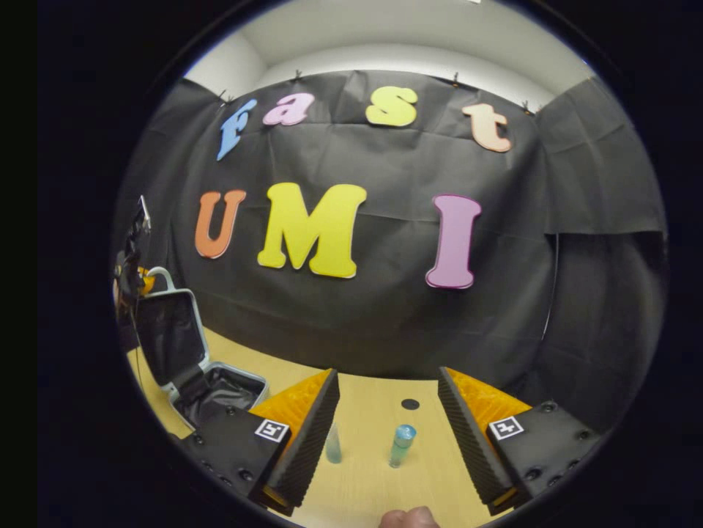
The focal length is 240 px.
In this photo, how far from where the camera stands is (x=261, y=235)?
2.730 feet

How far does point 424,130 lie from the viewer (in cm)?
73.4

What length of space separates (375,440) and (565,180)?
118.3 cm

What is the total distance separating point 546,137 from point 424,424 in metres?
1.344

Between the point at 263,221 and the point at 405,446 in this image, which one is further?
the point at 263,221

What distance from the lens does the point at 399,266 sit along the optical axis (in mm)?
703

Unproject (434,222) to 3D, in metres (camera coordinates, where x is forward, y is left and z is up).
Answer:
(0.692, -0.249, 0.148)

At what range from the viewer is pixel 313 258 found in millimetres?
773

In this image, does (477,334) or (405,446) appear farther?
(477,334)

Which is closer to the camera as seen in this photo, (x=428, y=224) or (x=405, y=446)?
(x=405, y=446)

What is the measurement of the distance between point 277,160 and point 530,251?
3.309 ft

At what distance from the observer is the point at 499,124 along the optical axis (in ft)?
2.250

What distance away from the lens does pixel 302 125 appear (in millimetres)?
785

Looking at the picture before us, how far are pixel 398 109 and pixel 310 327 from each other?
97.8cm

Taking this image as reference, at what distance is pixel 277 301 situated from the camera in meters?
0.806

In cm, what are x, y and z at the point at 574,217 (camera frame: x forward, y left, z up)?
(57.3, -78.6, 22.4)

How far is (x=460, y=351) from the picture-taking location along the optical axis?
2.305 ft

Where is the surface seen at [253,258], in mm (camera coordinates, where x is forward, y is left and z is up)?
(835, 360, 30)

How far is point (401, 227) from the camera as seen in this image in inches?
27.85

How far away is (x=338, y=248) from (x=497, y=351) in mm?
690

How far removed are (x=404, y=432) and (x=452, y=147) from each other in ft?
3.036
